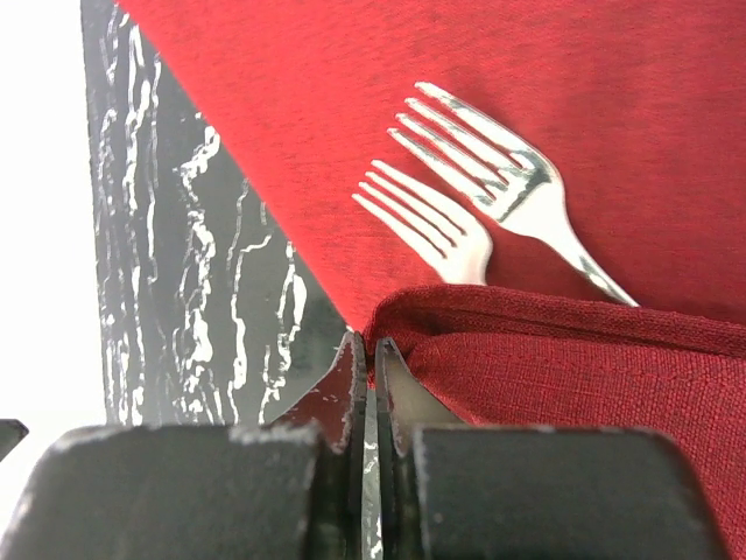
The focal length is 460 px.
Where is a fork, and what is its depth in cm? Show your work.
Position in the image: (508, 180)
Endpoints: (503, 226), (550, 162)
Apparent size = √((550 - 503)² + (226 - 162)²) = 79 px
Physical size ≈ 2.6 cm
Distance from the camera = focal length · physical size / apparent size = 460 · 2.6 / 79 = 15.1 cm
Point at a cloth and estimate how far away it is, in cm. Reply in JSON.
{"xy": [625, 88], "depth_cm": 13.0}
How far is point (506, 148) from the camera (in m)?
0.15
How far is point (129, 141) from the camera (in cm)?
38.1
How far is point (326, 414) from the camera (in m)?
0.08
